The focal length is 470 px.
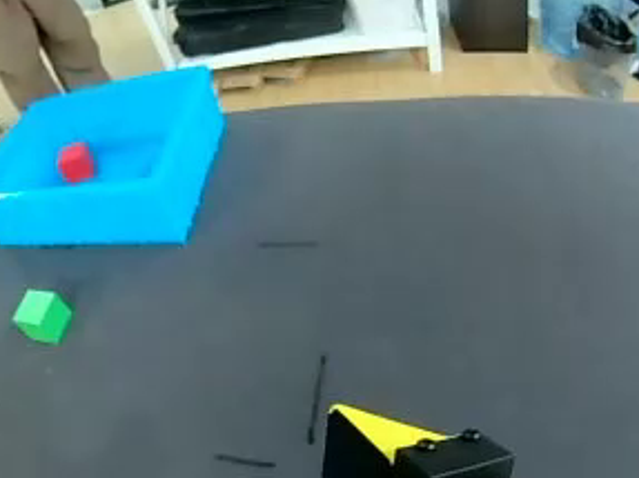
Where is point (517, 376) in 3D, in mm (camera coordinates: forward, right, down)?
(263, 126, 79)

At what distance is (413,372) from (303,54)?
170.1 centimetres

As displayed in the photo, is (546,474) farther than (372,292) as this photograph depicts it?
No

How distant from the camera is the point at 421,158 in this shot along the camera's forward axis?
1.298ft

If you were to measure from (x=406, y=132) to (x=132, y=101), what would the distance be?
27.2 centimetres

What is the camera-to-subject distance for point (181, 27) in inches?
69.69

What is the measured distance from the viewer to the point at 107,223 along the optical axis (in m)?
0.357

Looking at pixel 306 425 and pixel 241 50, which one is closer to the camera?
pixel 306 425

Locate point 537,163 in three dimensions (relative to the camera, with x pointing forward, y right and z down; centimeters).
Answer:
(37.3, 19.3, -6.3)

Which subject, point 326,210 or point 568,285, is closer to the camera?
point 568,285

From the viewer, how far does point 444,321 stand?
29.5cm

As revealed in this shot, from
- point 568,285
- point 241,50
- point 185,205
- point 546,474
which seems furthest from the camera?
point 241,50

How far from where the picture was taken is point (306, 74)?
1866 mm

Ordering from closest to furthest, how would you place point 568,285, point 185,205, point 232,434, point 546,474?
point 546,474, point 232,434, point 568,285, point 185,205

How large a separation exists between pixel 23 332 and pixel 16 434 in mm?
97

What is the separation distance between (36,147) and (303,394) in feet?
1.302

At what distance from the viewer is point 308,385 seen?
10.98 inches

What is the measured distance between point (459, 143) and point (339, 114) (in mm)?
122

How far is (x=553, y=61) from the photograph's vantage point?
5.599 ft

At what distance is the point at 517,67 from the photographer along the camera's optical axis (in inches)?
67.03

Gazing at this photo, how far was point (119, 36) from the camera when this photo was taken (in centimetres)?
254.7

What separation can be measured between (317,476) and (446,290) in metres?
0.145

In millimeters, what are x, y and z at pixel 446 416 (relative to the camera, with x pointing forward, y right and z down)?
(254, 79, 99)
